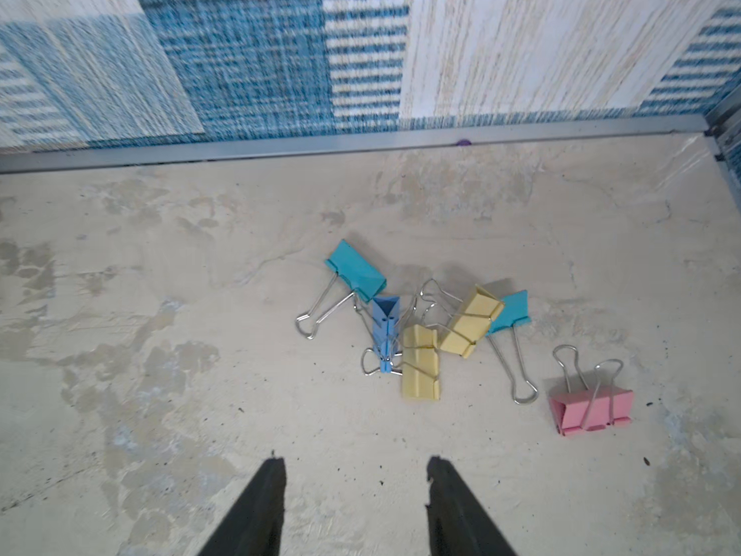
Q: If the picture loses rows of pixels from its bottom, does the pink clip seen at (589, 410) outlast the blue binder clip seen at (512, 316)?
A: no
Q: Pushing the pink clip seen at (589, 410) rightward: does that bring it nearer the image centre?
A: no
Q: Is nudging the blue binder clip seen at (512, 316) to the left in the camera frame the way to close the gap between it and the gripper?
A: yes
